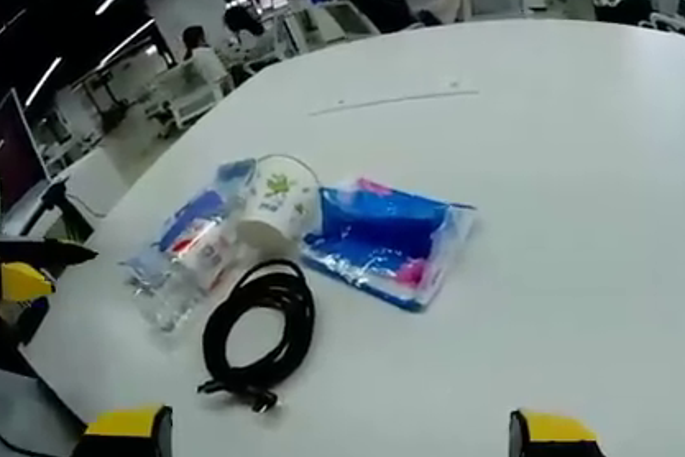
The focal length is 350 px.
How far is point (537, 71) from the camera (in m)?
0.45
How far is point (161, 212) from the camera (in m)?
0.53
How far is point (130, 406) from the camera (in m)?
0.27
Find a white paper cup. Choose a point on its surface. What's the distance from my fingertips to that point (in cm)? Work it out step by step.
Where the fingertips would meet: pixel (364, 402), depth ~ 12.8 cm
White paper cup: pixel (281, 198), depth ~ 31.7 cm
Ahead = object depth - fingertip depth = 31.7 - 12.8 = 18.9 cm
Right of the fingertips ~ -6.2 cm
Down from the fingertips ~ -11.4 cm
Distance = sqrt(ahead**2 + right**2 + down**2) = sqrt(18.9**2 + (-6.2)**2 + (-11.4)**2) = 22.9 cm
